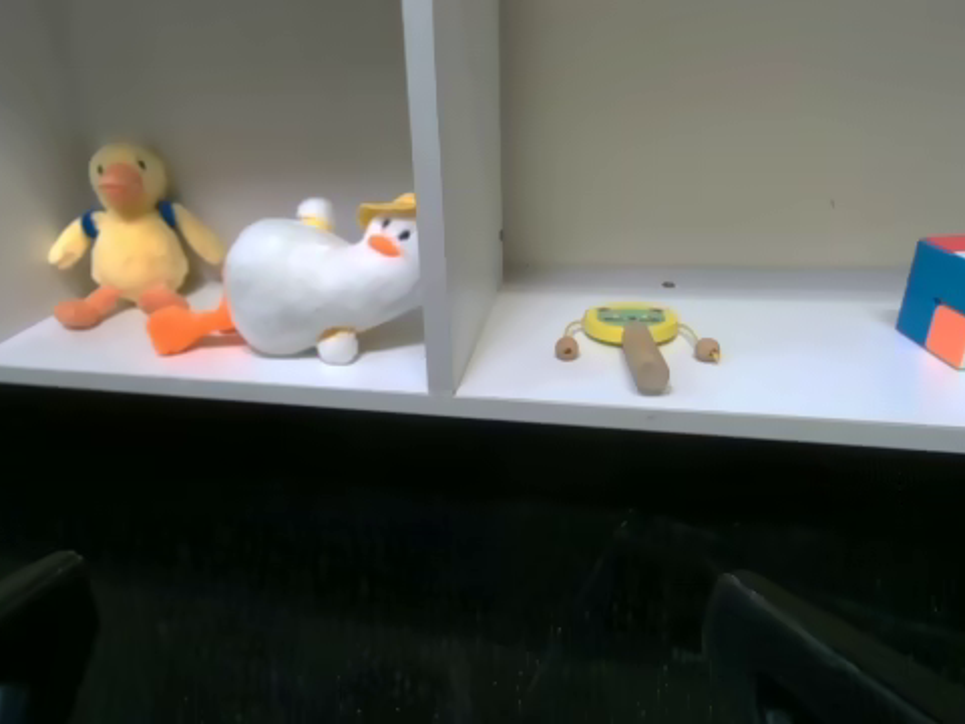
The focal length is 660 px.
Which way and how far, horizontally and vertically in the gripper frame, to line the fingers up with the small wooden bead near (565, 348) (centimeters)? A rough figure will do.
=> right 8 centimeters and down 8 centimeters
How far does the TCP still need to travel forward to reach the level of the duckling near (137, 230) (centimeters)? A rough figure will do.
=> 36 centimeters
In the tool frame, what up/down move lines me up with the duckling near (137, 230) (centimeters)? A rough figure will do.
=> down 6 centimeters
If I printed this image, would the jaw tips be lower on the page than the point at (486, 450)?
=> yes
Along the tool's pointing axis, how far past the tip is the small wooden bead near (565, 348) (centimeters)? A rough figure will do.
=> 24 centimeters
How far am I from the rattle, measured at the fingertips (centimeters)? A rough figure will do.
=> 29 centimeters
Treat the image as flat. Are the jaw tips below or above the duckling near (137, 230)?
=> below
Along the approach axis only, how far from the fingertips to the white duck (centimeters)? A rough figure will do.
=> 25 centimeters
